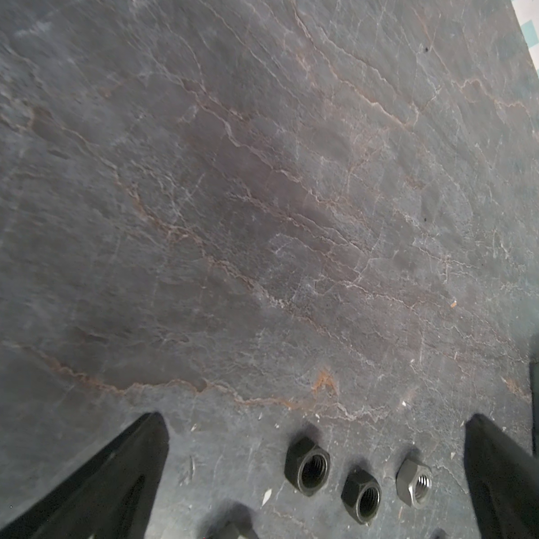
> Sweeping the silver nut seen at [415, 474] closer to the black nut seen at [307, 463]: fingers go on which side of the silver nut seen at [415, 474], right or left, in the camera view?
right
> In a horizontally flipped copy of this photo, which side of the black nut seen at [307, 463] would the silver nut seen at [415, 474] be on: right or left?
left
